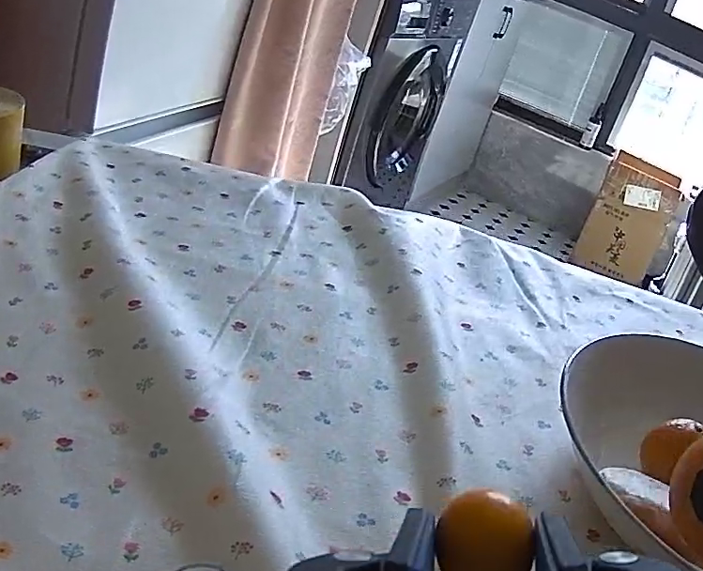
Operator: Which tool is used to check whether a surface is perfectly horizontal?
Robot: A spirit level
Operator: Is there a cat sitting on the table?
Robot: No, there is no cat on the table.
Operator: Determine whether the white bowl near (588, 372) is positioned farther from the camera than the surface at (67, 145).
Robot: No
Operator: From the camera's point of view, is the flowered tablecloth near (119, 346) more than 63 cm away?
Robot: No
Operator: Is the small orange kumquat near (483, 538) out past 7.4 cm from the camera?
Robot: Yes
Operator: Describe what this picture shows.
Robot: A gripper works over a table covered with a floral cloth, with a white bowl of fruit on the right and a front-loading washing machine, a pink curtain and a cardboard box in the background.
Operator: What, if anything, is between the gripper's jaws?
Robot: A small, round orange fruit is between the jaws.
